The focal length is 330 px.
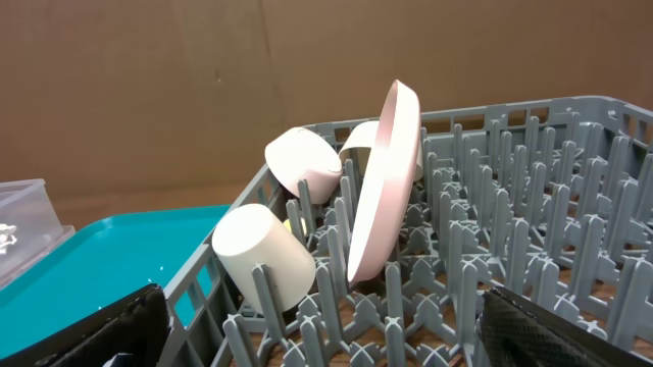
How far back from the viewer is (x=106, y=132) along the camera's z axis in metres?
0.66

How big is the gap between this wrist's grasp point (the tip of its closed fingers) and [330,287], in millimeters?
169

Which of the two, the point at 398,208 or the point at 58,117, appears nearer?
the point at 398,208

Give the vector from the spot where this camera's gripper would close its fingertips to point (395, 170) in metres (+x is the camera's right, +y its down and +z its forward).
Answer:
(0.046, -0.042, 0.117)

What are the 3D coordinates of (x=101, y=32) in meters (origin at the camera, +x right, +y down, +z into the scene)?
(-0.384, -0.260, 0.567)

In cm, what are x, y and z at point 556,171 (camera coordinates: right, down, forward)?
(32.2, -1.4, 45.4)

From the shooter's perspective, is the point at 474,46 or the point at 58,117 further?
the point at 58,117

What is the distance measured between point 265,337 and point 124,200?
0.54 meters

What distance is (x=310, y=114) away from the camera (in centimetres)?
59.1

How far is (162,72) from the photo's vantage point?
0.59 meters

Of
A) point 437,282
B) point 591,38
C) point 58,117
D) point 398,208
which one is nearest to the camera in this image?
point 398,208

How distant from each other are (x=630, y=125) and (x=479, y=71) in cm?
20.9

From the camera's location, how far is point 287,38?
21.13 inches

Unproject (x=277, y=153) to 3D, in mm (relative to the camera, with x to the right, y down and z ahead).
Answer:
(-62, -38, 445)

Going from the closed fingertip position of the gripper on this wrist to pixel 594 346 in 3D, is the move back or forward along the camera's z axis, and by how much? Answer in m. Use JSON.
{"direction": "back", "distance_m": 0.034}

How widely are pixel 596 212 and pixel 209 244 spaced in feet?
1.38

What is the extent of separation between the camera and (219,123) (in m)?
0.62

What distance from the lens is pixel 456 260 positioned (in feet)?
0.93

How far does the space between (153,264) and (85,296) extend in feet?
0.27

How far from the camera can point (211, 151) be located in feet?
2.12

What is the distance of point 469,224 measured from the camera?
0.36 metres

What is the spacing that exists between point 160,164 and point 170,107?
0.13m

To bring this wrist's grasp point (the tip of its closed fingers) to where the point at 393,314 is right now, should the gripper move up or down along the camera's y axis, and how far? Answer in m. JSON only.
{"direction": "down", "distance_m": 0.068}

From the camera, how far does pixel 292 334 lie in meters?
0.30

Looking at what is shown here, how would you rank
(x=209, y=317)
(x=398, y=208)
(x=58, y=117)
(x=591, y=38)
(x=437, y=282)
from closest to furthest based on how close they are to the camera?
(x=398, y=208) < (x=209, y=317) < (x=437, y=282) < (x=591, y=38) < (x=58, y=117)

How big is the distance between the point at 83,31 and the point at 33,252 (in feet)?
1.24

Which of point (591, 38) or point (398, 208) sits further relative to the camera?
point (591, 38)
